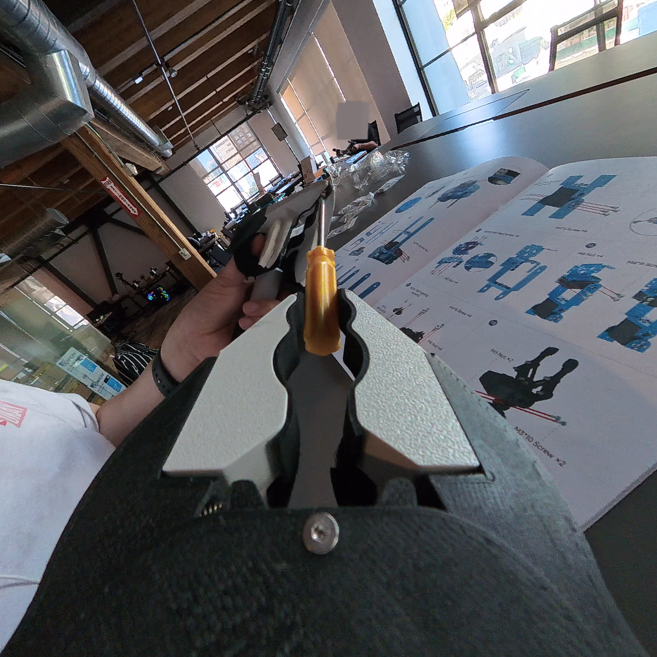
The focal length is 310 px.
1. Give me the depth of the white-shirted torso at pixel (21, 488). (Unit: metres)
0.217 metres
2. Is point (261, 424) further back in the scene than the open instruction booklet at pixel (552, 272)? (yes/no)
no
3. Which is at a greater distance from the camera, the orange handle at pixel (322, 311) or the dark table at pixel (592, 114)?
the dark table
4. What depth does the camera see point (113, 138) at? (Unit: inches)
167.4 inches
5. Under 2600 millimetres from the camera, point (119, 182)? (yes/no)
no
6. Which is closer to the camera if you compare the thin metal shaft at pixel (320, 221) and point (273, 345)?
point (273, 345)
